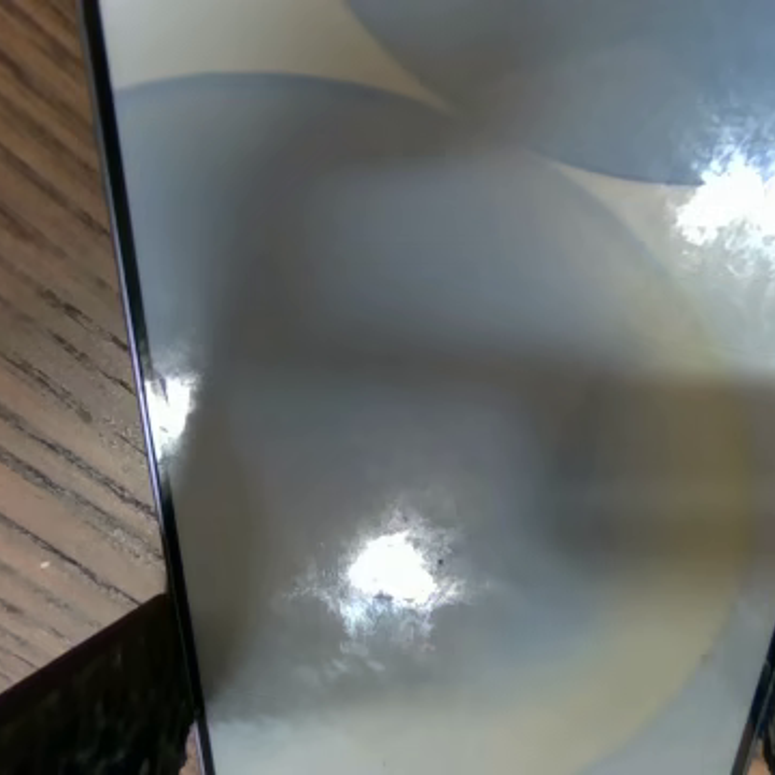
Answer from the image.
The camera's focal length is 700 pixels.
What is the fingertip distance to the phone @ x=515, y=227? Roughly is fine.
Estimated at 2 inches.

